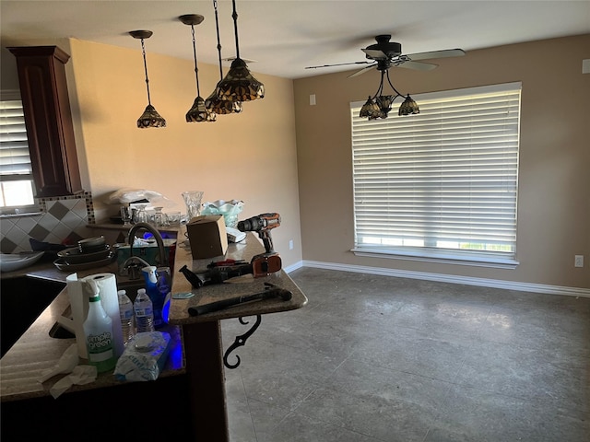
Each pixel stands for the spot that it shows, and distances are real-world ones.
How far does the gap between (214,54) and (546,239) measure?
3.84 m

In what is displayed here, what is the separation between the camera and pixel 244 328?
3.91 metres

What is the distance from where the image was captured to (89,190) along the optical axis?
3477 millimetres

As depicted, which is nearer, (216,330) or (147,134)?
(216,330)

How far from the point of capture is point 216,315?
1.32m

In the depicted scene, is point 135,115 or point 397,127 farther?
point 397,127

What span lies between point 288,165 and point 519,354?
3.48 m

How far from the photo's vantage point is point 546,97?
13.4 feet

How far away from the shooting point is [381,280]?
5102mm

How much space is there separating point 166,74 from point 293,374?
9.79 feet

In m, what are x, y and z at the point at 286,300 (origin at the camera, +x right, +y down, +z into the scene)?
(-0.03, 0.28, 1.43)

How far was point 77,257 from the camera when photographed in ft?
8.96

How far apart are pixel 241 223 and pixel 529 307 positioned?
3.26 metres

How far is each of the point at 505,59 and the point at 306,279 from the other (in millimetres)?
3298

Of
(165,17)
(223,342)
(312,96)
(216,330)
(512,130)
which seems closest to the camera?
(216,330)

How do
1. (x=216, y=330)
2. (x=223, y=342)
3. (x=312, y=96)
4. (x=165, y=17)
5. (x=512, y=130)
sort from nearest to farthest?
(x=216, y=330) < (x=165, y=17) < (x=223, y=342) < (x=512, y=130) < (x=312, y=96)

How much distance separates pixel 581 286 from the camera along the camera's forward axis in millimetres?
4219

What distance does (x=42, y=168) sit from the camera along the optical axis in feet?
10.2

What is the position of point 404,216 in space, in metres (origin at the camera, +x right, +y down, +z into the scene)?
(1.34, -0.05, 5.09)

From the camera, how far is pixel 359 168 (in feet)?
17.3

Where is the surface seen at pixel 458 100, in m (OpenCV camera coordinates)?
(1.79, -1.31, 4.52)

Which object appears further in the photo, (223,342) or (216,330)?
(223,342)

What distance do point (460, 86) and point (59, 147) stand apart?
3904 mm
